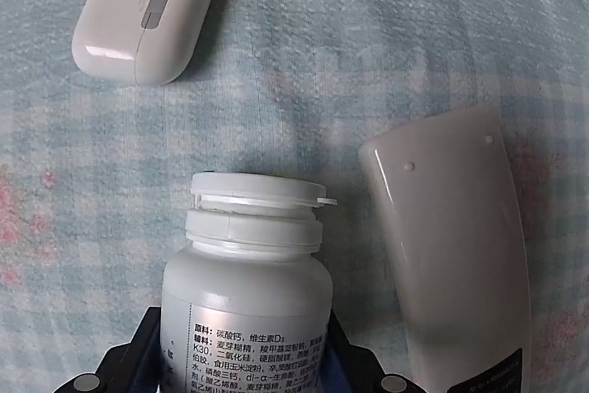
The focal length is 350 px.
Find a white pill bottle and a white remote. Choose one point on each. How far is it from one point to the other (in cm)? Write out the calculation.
White pill bottle: at (242, 353), depth ≈ 7.4 cm
White remote: at (450, 250), depth ≈ 9.6 cm
Gap in the image plane ≈ 6.8 cm
Depth gap = 9.6 - 7.4 = 2.2 cm
Total distance = sqrt(gap in the image plane^2 + depth gap^2) = sqrt(6.8^2 + 2.2^2) = 7.1 cm
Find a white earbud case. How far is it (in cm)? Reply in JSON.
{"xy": [144, 12], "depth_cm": 8.5}
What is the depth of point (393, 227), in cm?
10.0
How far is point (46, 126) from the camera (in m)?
0.105
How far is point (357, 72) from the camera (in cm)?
10.2
